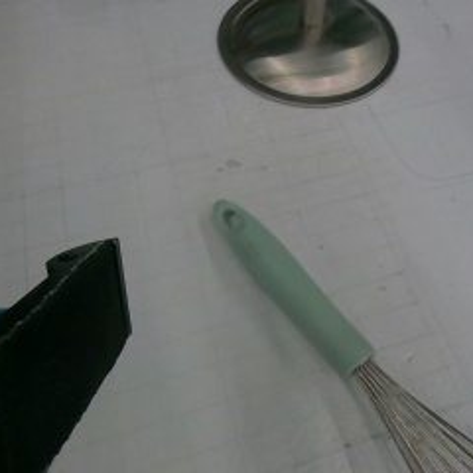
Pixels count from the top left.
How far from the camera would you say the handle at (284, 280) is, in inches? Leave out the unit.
9.0
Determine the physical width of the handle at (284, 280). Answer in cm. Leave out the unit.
2.2
